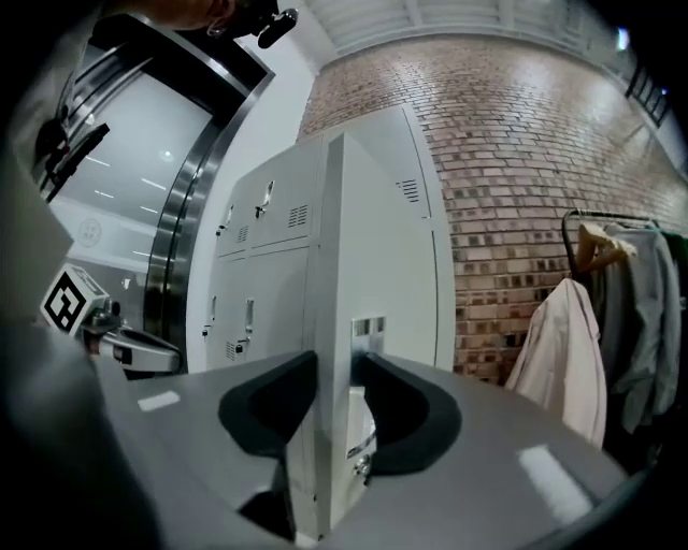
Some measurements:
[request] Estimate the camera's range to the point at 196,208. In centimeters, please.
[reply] 59.7 cm
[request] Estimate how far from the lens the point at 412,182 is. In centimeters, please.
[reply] 27.7 cm
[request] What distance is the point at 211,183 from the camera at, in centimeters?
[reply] 65.2 cm
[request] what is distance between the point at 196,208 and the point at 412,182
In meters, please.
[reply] 0.907 m
